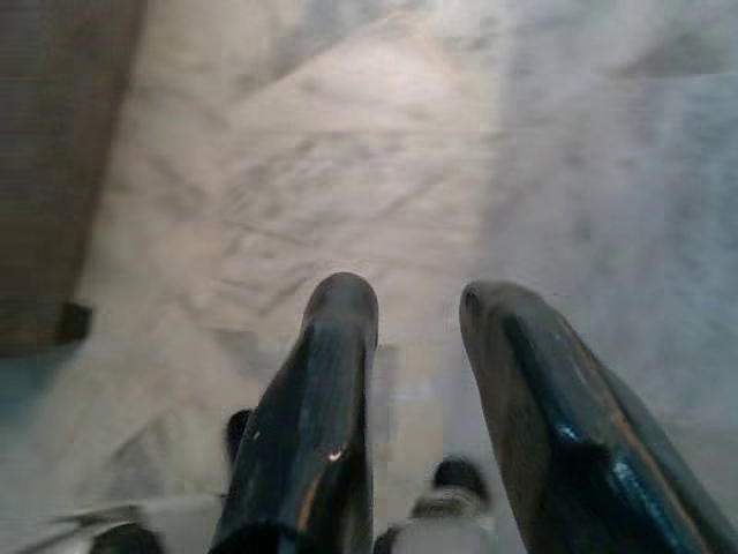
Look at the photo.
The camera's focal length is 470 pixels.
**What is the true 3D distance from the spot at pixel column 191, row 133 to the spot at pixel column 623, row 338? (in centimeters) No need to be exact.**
About 76 cm.

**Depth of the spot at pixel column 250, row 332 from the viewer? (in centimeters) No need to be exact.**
About 72 cm.

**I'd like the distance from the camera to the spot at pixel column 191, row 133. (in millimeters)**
Depth: 820 mm.

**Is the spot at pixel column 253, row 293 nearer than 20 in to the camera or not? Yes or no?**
No.

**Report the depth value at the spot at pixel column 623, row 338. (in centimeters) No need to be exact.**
About 61 cm.

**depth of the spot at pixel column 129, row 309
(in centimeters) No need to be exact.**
I'd estimate 82 cm.

